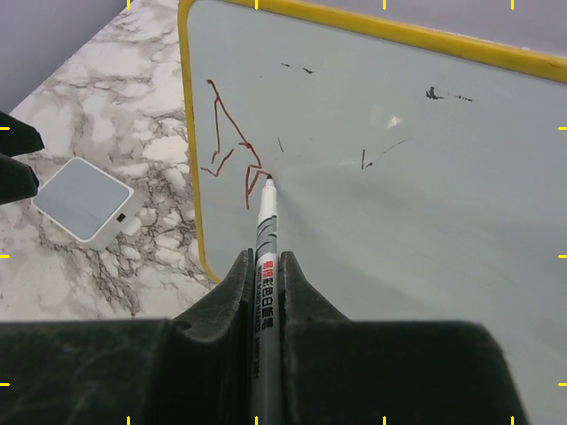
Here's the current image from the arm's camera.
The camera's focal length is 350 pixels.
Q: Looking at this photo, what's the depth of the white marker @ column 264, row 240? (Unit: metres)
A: 0.146 metres
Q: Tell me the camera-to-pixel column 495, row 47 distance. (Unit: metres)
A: 0.105 metres
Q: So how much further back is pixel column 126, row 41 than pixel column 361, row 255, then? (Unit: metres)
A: 0.334 metres
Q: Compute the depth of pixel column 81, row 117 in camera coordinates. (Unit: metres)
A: 0.446 metres
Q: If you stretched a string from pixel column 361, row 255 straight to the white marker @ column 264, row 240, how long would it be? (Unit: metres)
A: 0.061 metres
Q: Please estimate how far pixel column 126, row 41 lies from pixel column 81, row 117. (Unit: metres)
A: 0.153 metres
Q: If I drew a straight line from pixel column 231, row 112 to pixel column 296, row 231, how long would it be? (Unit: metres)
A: 0.074 metres
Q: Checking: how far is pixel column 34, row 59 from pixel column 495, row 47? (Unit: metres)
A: 0.629 metres
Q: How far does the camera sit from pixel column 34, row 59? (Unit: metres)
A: 0.515 metres
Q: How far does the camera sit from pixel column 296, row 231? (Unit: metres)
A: 0.201 metres
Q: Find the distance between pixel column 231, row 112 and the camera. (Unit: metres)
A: 0.182 metres
